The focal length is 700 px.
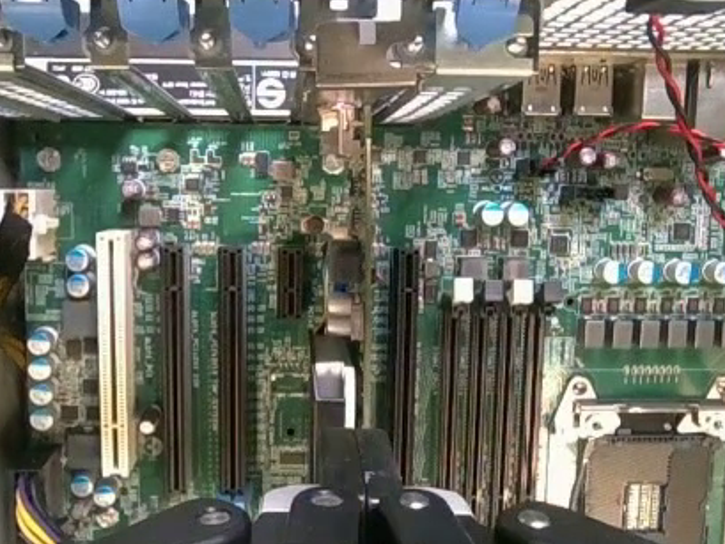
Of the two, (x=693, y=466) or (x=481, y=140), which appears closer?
(x=481, y=140)

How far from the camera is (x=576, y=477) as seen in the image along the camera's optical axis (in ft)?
0.886

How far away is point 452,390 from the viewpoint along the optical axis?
0.260 m

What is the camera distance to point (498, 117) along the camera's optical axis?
25.1 cm

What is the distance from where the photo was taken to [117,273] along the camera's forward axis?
0.757 feet

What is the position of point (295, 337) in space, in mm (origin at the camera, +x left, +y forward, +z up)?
(25, 253, -24)

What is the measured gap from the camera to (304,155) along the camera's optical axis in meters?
0.247

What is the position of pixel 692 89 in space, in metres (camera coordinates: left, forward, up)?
(-0.105, 0.232, 0.059)

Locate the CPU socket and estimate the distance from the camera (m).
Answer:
(640, 479), 0.273 m

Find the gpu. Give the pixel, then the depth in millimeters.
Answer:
(334, 376), 196 millimeters

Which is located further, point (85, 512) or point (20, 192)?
point (85, 512)

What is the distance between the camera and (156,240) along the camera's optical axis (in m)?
0.242

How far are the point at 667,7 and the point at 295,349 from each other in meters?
0.169

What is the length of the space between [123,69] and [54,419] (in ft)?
0.503

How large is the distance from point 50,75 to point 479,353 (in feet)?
0.570

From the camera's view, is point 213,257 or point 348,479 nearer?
point 348,479

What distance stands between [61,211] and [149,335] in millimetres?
54

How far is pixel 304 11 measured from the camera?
0.441 ft

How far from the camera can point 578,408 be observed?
0.266 meters
